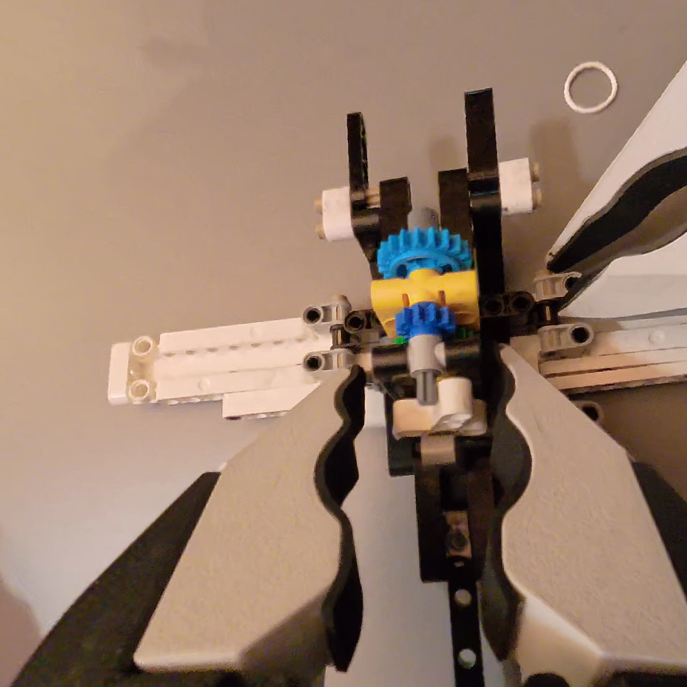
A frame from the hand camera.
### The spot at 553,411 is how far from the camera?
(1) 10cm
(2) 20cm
1

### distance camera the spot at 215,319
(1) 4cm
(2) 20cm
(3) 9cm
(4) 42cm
2

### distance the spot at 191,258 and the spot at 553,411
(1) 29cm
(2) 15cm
2

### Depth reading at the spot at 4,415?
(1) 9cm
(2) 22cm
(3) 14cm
2

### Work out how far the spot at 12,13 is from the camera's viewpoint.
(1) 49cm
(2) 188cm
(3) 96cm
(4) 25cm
4

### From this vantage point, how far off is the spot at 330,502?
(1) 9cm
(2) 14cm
1

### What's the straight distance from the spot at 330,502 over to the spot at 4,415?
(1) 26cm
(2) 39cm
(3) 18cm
3

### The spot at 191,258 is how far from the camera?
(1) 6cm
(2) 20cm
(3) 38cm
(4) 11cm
2

